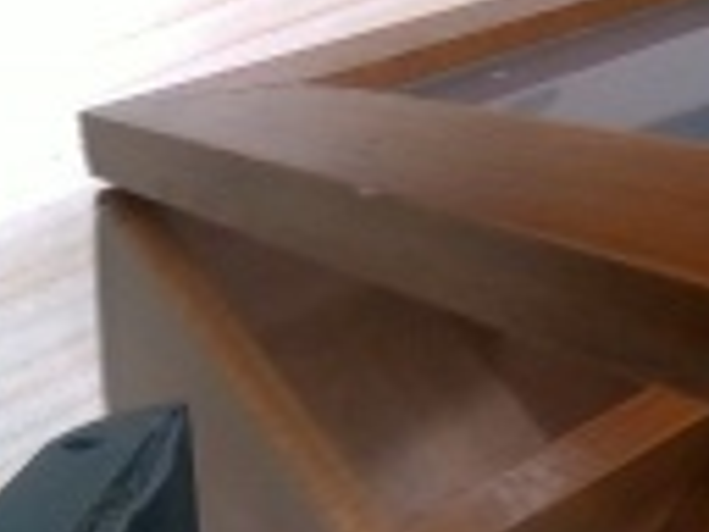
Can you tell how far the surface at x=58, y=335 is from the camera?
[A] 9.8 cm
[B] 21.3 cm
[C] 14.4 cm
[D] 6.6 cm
B
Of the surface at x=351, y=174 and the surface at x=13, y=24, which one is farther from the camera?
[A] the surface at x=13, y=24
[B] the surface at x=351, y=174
A
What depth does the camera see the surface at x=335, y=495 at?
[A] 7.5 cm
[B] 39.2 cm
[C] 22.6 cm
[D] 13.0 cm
D
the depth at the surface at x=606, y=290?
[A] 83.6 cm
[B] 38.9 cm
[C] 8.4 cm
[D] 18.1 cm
C
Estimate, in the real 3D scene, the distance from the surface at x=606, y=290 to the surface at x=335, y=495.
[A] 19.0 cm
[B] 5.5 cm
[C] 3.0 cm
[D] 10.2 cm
B
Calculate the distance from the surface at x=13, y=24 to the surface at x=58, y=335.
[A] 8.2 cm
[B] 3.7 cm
A
